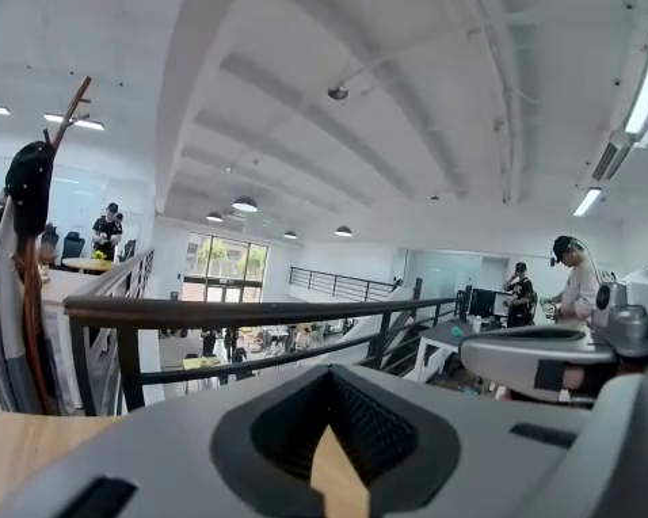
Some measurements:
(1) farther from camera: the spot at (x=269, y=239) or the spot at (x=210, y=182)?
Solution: spot at (x=269, y=239)
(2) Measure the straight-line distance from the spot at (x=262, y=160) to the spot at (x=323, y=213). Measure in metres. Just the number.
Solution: 3.09
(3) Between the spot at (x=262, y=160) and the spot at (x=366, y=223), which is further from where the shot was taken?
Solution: spot at (x=366, y=223)
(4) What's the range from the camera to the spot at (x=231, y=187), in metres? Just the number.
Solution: 5.25
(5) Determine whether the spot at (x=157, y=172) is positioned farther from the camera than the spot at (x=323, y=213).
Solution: No
